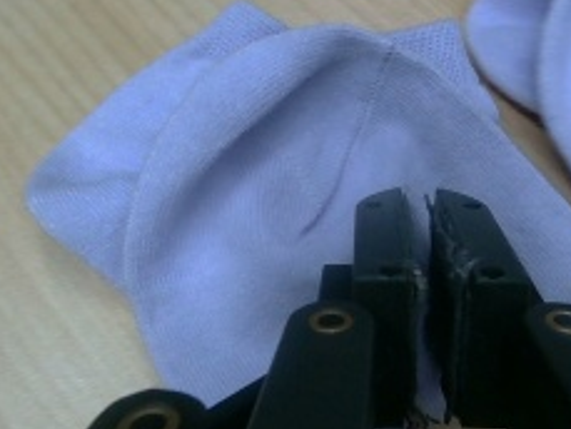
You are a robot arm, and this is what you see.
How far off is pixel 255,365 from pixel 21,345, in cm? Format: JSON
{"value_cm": 5.3}
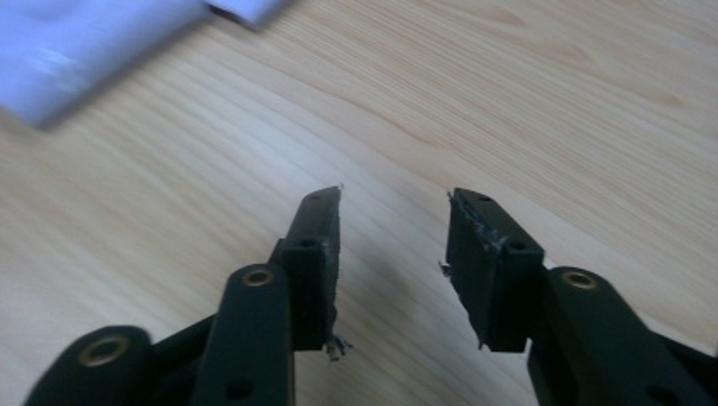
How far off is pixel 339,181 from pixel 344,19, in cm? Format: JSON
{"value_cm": 8.9}
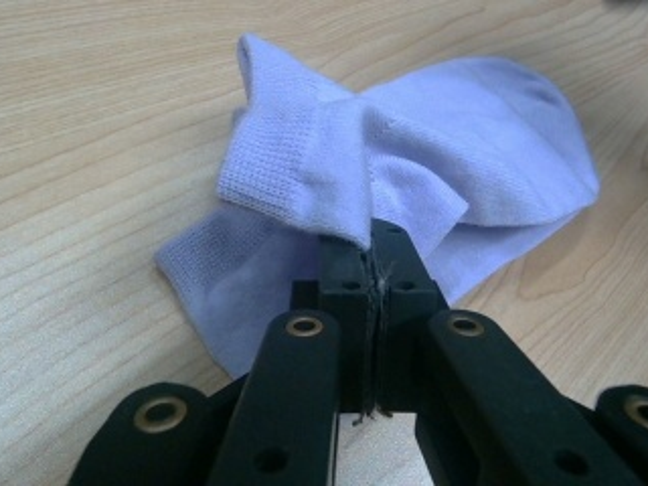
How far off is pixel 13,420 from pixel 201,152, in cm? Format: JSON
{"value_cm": 9.3}
